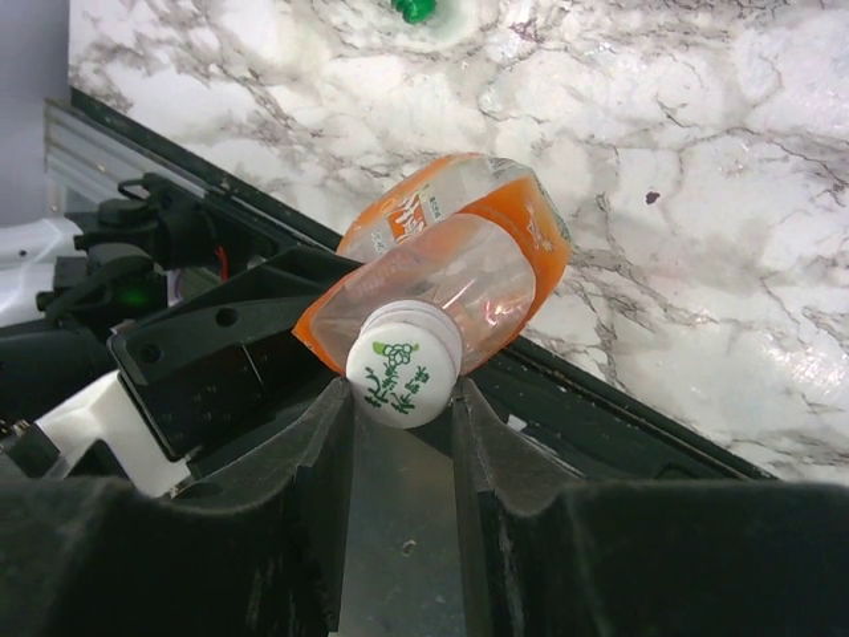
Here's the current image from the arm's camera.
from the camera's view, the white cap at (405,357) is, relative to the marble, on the left.
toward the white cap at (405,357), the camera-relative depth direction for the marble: closer
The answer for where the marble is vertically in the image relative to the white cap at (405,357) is up.
